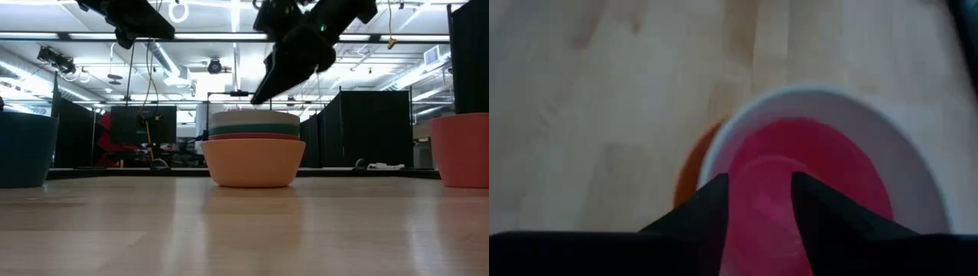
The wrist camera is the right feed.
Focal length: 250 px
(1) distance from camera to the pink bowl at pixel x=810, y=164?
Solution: 7.8 inches
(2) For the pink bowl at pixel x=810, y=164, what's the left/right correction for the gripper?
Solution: 1.9 inches to the right
